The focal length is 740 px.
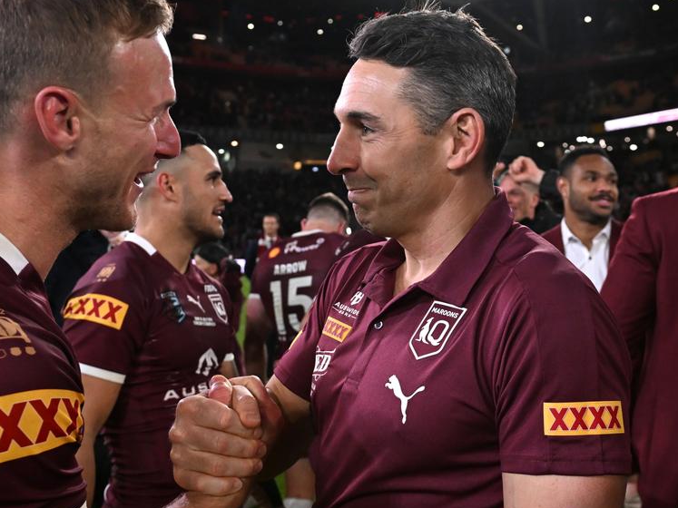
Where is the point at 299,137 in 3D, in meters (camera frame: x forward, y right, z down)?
(30.62, -1.67, -4.81)

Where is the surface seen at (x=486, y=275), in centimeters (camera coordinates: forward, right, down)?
(154, 30, 4)

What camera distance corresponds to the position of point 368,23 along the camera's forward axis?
1.76 metres

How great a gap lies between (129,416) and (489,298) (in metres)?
1.84

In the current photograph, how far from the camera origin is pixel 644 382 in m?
2.77

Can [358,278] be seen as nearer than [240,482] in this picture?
No

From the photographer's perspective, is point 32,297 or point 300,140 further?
point 300,140

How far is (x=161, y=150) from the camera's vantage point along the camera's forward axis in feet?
4.78

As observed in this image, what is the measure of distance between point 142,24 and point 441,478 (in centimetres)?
104

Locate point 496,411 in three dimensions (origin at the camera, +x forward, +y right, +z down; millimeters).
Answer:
(1403, 294, 296)

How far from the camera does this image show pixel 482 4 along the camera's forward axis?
24152 mm

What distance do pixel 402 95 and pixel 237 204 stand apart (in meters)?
27.3

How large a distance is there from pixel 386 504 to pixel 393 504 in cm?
2

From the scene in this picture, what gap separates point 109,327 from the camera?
8.91ft

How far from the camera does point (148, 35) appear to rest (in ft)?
4.64

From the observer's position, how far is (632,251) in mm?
2730

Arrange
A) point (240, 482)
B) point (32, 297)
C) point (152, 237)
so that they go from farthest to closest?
point (152, 237), point (240, 482), point (32, 297)

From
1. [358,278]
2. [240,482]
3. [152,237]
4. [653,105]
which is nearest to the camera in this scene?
[240,482]

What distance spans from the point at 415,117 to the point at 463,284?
404mm

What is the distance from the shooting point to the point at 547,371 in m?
1.33

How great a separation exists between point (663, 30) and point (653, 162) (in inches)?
211

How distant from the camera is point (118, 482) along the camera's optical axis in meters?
2.90

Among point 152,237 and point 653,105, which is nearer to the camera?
point 152,237
